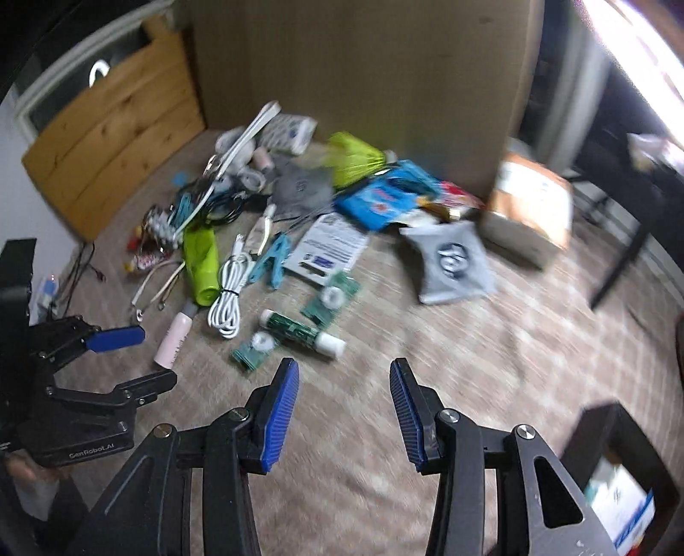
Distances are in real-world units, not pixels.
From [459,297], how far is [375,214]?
110mm

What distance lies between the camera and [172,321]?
23.2cm

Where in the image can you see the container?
(616, 466)

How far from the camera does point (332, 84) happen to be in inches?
9.75

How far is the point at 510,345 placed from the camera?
186 mm

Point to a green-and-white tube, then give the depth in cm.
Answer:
[302,332], 19.8 cm

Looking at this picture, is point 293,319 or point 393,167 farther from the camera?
point 393,167

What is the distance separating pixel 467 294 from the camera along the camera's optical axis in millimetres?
209

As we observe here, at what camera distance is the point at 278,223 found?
0.866 ft

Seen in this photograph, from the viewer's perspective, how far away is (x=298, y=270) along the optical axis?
9.16 inches

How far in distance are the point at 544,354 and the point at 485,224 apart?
0.441ft

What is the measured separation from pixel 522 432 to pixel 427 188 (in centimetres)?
24.6

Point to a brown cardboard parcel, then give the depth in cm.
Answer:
[530,210], 19.1 cm

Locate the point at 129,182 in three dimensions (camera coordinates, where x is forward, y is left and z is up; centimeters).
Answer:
(35.2, 41.8, 21.9)

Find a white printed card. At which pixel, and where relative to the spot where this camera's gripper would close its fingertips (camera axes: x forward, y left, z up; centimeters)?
(329, 248), offset (10.9, 1.3, 7.8)

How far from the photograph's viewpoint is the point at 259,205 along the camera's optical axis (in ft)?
0.905

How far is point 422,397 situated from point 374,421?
0.346 ft

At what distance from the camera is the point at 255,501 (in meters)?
0.151

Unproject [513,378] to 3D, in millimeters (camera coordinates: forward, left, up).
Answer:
(173, -139, -69)

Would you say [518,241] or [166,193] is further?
[166,193]

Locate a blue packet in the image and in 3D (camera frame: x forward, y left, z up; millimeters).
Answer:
(381, 201), at (249, -39, 92)

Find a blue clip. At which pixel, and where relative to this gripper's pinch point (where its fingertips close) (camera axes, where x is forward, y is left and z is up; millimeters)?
(272, 259), offset (110, 67, 69)

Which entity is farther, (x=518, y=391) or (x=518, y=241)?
(x=518, y=241)
